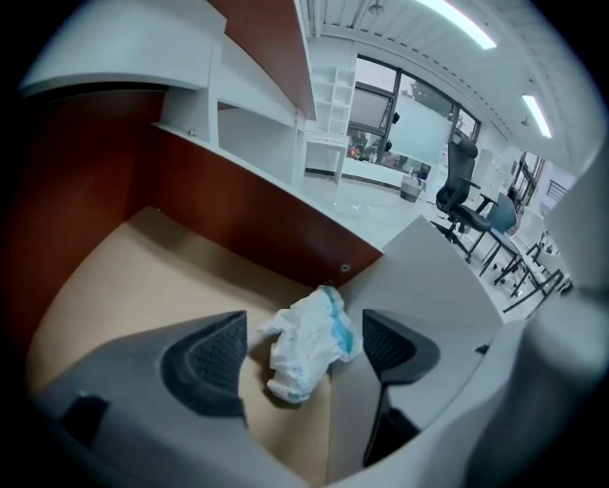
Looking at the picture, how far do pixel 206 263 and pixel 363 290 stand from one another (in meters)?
0.166

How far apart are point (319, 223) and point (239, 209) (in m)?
0.071

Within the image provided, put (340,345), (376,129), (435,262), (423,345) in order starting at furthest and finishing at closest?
(376,129), (340,345), (435,262), (423,345)

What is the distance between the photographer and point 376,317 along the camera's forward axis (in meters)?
0.069

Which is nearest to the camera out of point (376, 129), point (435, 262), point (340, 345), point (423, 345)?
point (423, 345)

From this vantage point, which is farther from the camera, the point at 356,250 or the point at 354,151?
the point at 354,151

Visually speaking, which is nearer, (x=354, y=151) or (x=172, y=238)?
(x=172, y=238)

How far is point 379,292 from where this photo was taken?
0.426 ft

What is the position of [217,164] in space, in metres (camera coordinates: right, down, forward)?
(-0.068, -0.061, 0.093)

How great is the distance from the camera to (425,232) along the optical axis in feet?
0.365

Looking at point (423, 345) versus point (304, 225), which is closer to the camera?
point (423, 345)

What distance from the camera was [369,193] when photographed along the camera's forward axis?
211.3cm

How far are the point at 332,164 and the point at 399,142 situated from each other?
1.638 meters

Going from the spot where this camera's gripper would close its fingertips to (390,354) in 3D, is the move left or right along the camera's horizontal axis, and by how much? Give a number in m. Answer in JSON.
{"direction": "right", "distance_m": 0.032}

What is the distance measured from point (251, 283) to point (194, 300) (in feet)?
0.187

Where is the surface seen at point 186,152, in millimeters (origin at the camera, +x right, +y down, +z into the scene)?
(-97, -74, 85)

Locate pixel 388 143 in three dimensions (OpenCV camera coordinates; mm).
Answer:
(1750, -2114, 2415)

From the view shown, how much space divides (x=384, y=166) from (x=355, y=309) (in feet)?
11.753

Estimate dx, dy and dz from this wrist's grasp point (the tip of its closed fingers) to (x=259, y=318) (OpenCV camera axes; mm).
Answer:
(-51, 17, 13)

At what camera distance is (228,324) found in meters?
0.065

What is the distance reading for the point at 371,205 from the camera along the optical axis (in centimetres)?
172.6

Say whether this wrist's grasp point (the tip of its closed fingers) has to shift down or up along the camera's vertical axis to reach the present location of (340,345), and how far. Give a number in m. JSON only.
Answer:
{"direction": "down", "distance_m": 0.042}

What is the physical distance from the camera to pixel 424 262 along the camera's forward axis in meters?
0.101

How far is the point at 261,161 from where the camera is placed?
21.60 inches

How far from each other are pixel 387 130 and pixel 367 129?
1.403 ft

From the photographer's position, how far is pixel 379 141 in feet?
7.835

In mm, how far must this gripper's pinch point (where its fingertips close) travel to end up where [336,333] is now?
40
